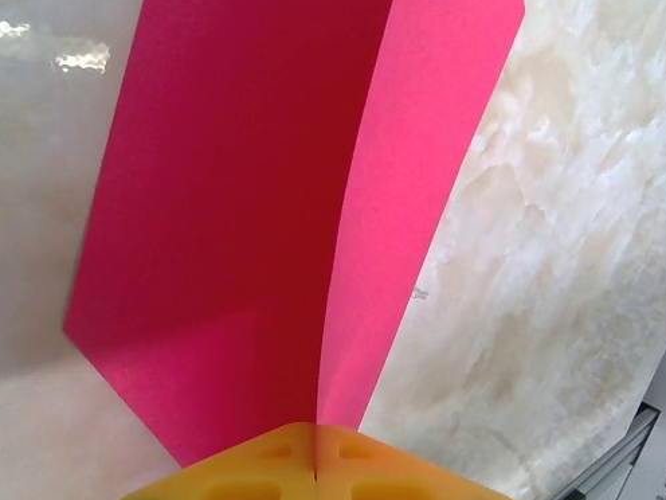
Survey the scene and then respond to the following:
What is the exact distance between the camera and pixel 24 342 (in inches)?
3.61

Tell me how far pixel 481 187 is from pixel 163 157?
0.116 m

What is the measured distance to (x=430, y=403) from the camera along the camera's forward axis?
21.0 centimetres

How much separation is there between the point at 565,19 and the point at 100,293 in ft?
0.532

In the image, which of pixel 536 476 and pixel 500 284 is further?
pixel 536 476

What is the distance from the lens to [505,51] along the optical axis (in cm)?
15.5

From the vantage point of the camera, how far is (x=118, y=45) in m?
0.084

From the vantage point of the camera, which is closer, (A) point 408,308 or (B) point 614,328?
(A) point 408,308

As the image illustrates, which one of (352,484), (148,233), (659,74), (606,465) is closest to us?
(352,484)

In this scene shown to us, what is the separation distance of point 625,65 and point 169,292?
0.670 ft

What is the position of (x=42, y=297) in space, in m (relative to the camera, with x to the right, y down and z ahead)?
(-0.051, 0.008, 0.091)

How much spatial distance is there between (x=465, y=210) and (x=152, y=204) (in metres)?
0.112

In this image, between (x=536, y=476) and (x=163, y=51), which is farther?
(x=536, y=476)

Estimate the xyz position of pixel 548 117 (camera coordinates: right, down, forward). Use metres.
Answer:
(0.075, -0.046, 0.188)

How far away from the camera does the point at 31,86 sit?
78 millimetres

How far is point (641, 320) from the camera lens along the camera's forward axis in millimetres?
395

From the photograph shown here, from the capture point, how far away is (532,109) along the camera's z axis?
17.8 centimetres

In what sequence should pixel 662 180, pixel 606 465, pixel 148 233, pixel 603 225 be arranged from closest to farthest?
pixel 148 233, pixel 603 225, pixel 662 180, pixel 606 465

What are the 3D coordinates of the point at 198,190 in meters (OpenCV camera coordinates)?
(-0.024, -0.010, 0.092)

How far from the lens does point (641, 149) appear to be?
0.261 meters

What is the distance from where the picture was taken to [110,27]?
82 mm

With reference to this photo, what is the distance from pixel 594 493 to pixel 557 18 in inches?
21.16
